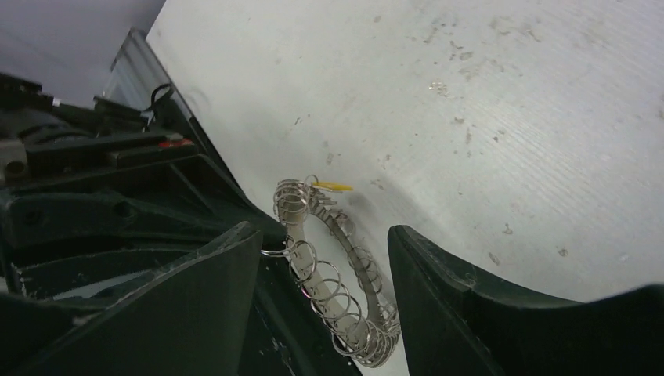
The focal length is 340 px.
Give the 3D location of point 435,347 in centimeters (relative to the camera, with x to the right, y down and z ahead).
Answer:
(2.6, 4.0, 8.4)

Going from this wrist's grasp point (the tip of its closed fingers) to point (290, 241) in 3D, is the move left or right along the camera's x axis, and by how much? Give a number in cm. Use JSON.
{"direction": "left", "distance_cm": 1.9}

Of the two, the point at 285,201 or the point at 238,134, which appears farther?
the point at 238,134

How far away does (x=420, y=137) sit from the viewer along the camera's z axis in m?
0.297

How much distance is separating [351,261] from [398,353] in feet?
0.285

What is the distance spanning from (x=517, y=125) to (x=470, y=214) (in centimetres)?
7.6

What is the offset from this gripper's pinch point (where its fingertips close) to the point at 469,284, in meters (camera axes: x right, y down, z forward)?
(0.035, 0.004, -0.071)

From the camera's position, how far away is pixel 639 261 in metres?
0.213

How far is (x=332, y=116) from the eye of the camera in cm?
35.0

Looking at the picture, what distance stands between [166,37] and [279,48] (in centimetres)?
25.4

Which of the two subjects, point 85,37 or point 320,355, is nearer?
point 320,355

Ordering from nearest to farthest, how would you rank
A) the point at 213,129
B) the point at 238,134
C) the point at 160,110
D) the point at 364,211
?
the point at 364,211, the point at 238,134, the point at 213,129, the point at 160,110

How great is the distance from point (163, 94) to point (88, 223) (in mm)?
415

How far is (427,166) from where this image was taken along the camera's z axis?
29.1cm

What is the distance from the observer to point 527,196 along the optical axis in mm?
250

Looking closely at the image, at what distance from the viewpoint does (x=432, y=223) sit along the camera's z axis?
0.933 feet

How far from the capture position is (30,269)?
14.7cm

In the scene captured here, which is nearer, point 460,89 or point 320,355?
point 460,89

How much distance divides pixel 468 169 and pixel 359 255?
123 millimetres

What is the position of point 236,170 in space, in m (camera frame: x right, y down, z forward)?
(-0.115, -0.021, 0.418)

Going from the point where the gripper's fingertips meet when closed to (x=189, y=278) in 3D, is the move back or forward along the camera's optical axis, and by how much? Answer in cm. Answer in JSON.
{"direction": "back", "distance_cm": 6.6}

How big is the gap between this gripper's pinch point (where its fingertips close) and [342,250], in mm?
184

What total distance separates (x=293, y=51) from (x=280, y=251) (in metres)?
0.276

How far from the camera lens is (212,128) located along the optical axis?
450 millimetres

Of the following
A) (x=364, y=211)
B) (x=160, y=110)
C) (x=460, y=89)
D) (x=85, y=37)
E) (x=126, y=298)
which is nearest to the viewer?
(x=126, y=298)

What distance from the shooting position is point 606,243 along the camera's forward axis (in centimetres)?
22.2

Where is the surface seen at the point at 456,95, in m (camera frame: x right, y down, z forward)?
(0.106, -0.077, 0.284)
